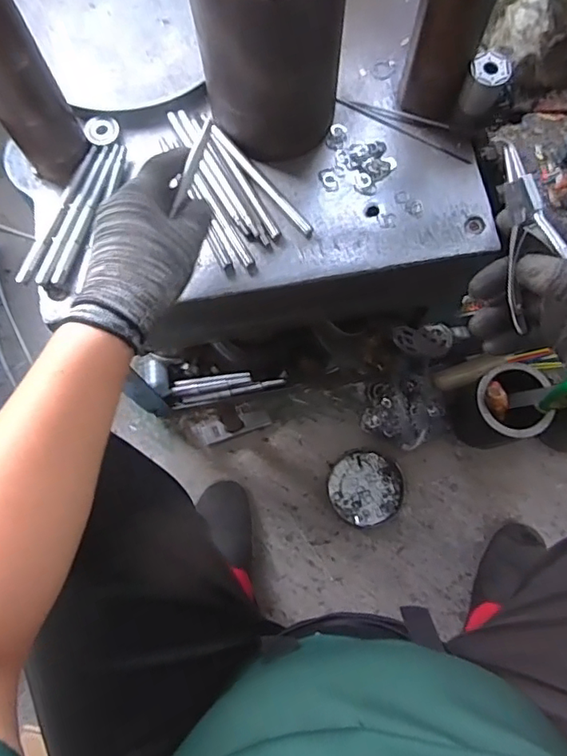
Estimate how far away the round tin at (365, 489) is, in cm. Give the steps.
Edge pixels: (364, 450), (364, 528)
Actual span: about 13.2 cm
Apparent span = 528 - 450 = 78 px
Focal length: about 540 px
Depth = focal length * actual span / apparent span = 540 * 13.2 / 78 = 91.4 cm
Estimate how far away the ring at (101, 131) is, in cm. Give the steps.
Edge pixels: (83, 131), (120, 131)
Actual span: about 3.9 cm
Apparent span = 120 - 83 = 37 px
Depth = focal length * actual span / apparent span = 540 * 3.9 / 37 = 56.9 cm
